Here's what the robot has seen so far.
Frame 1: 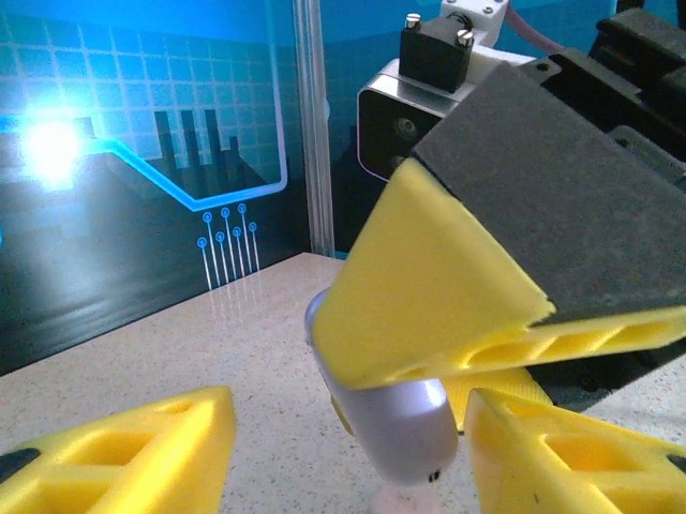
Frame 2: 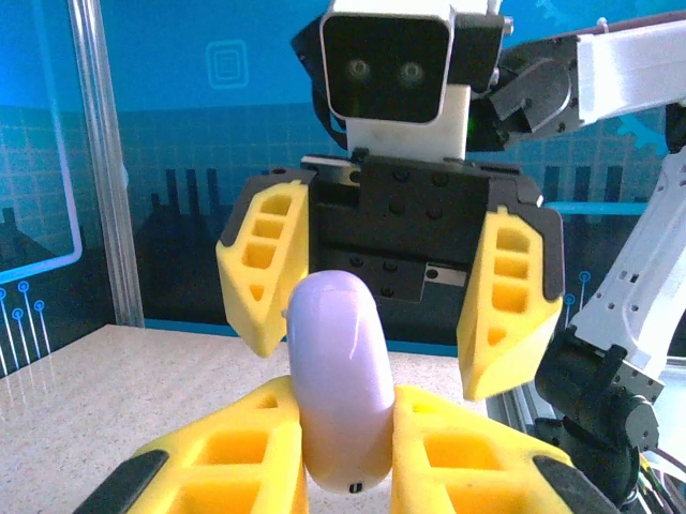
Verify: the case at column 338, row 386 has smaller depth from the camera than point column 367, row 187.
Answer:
Yes
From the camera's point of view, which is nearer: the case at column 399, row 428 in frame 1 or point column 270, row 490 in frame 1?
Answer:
The case at column 399, row 428 in frame 1, I think.
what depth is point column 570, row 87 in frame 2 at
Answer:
Roughly 24 cm.
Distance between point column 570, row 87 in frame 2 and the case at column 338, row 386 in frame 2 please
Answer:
That's roughly 24 cm.
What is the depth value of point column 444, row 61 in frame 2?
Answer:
Roughly 13 cm.
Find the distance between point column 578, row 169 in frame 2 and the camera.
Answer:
I'd estimate 64 cm.
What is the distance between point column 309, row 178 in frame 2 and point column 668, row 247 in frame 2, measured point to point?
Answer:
Best guess: 33 cm.
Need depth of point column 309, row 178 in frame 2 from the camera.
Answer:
Roughly 17 cm.
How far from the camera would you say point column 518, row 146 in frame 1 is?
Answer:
About 7 cm.
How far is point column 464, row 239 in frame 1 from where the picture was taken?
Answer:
The depth is 6 cm.
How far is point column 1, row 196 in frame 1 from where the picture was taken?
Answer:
The depth is 48 cm.
